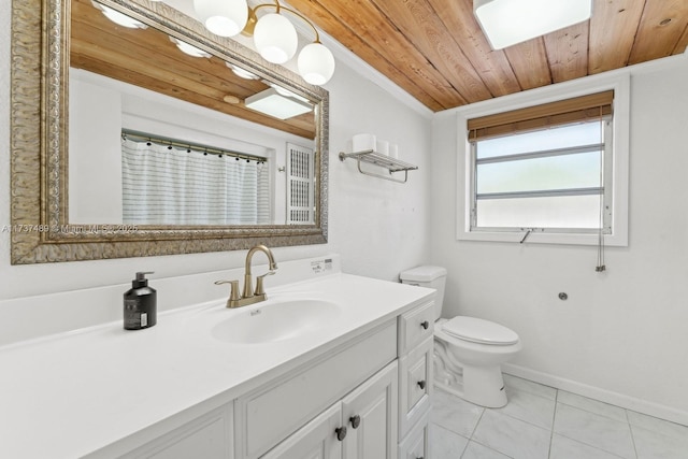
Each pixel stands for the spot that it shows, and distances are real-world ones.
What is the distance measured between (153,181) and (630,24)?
2214 millimetres

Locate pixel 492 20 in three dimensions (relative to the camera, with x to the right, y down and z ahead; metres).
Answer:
(0.68, -0.95, 1.33)

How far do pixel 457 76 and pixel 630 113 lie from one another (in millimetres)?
1074

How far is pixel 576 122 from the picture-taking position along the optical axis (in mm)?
1999

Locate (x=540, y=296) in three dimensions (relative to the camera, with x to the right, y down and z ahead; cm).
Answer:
(141, 48, 211)

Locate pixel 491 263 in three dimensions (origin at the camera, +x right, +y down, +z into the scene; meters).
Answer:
(1.16, 0.27, 2.29)

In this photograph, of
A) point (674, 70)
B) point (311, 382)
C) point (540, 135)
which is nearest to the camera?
point (311, 382)

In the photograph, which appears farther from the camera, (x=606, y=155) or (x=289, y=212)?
(x=606, y=155)

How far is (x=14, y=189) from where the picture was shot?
71cm

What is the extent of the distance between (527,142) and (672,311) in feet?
4.46

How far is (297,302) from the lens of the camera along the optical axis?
112 centimetres

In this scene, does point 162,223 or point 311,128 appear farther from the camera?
point 311,128

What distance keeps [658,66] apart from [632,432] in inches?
82.9

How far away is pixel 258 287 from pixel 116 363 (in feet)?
1.68

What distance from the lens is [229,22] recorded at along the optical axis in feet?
3.17

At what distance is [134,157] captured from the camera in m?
0.91

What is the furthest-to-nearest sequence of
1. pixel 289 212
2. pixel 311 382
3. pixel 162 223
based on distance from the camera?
pixel 289 212, pixel 162 223, pixel 311 382

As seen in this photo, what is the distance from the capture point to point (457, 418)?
1.74 m

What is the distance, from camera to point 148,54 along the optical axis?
0.94m

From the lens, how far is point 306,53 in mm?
1249

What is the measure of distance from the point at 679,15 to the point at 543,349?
199 cm

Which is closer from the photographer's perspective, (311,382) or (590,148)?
(311,382)

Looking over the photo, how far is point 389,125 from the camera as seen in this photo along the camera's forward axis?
2.03m
